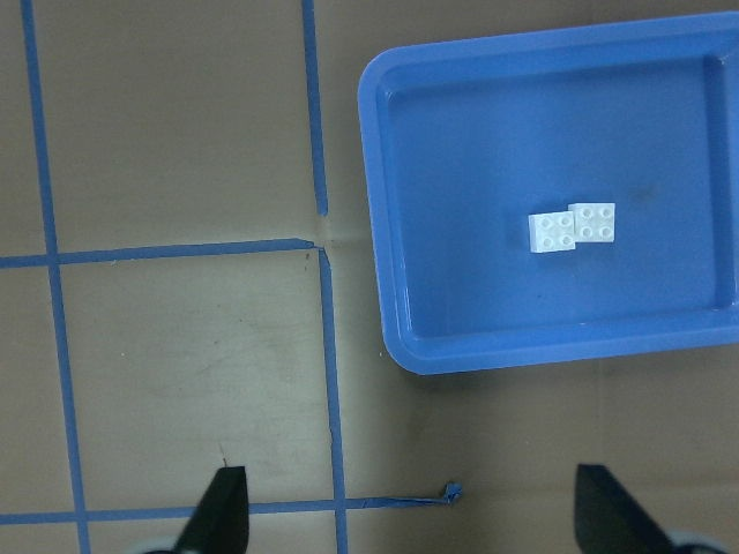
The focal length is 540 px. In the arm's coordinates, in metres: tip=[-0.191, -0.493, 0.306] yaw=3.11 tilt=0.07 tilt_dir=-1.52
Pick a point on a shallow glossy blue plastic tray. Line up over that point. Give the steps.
Shallow glossy blue plastic tray: at (491, 132)
Spot straight below the gripper: (392, 332)
Gap right in the image ≈ 0.089 m
Gap up in the image ≈ 0.167 m
Image right, in the arm's axes = (cos(yaw), sin(yaw)) = (cos(3.11), sin(3.11)) = (-1.000, 0.032)
Image up, in the arm's axes = (-sin(yaw), cos(yaw)) = (-0.032, -1.000)
Move = gap right * image right + gap up * image up = 0.089 * (-1.000, 0.032) + 0.167 * (-0.032, -1.000) = (-0.094, -0.164) m
Target = tip + move = (-0.191, -0.493) + (-0.094, -0.164) = (-0.285, -0.657) m
Distance to move = sqrt((-0.094)^2 + (-0.164)^2) = 0.189 m
Already lined up (within 0.02 m)? 0.189 >= 0.02, so no
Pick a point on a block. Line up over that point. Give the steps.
Block: at (550, 230)
Spot straight below the gripper: (392, 332)
Gap right in the image ≈ 0.133 m
Gap up in the image ≈ 0.082 m
Image right, in the arm's axes = (cos(yaw), sin(yaw)) = (cos(3.11), sin(3.11)) = (-1.000, 0.032)
Image up, in the arm's axes = (-sin(yaw), cos(yaw)) = (-0.032, -1.000)
Move = gap right * image right + gap up * image up = 0.133 * (-1.000, 0.032) + 0.082 * (-0.032, -1.000) = (-0.136, -0.078) m
Target = tip + move = (-0.191, -0.493) + (-0.136, -0.078) = (-0.327, -0.571) m
Distance to move = sqrt((-0.136)^2 + (-0.078)^2) = 0.157 m
Already lined up (within 0.02 m)? 0.157 >= 0.02, so no
